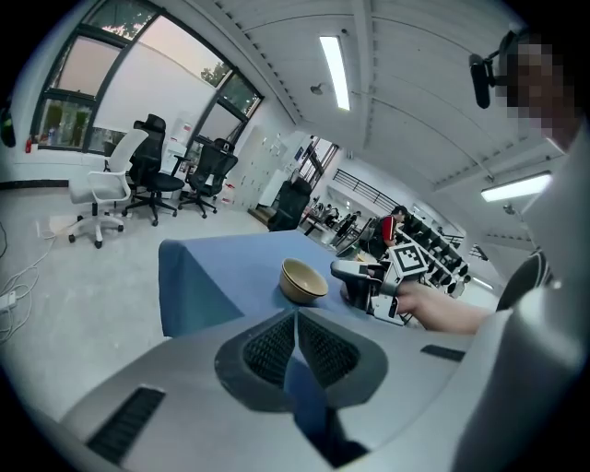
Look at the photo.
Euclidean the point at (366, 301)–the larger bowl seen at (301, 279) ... 160 millimetres
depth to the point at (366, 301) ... 269 millimetres
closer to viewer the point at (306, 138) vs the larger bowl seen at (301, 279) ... the larger bowl seen at (301, 279)
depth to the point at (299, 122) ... 3286 millimetres
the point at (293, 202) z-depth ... 1850 millimetres
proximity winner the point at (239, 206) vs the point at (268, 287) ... the point at (268, 287)
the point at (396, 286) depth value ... 209 millimetres
